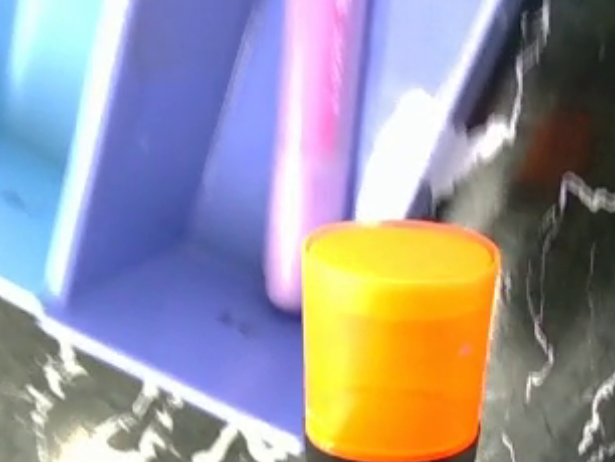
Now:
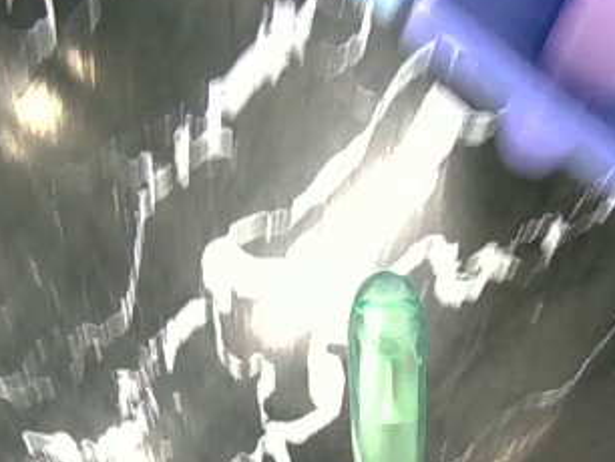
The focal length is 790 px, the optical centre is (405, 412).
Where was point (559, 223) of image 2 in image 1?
hidden
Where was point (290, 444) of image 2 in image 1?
out of view
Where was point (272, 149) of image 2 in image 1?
[109, 366]
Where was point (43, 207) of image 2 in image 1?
out of view
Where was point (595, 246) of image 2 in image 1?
hidden
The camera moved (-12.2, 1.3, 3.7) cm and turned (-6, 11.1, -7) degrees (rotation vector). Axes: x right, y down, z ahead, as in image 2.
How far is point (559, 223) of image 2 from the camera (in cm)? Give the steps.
Same point in image 1: hidden, so can't triangulate
Estimated depth ~ 22.7 cm
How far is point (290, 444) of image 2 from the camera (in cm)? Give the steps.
Same point in image 1: out of view, so can't triangulate
Estimated depth ~ 27.4 cm
